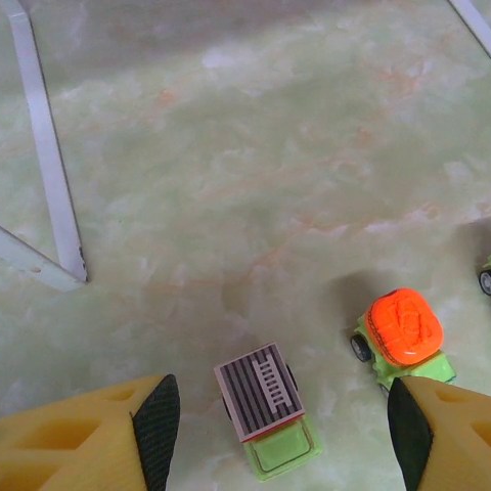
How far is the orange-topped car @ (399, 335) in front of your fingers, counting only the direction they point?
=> 5.4 cm or so.
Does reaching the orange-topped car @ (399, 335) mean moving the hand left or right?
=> Pretty sure it's right.
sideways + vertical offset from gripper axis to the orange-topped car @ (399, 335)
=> It's 4.5 cm to the right and 3.6 cm down.
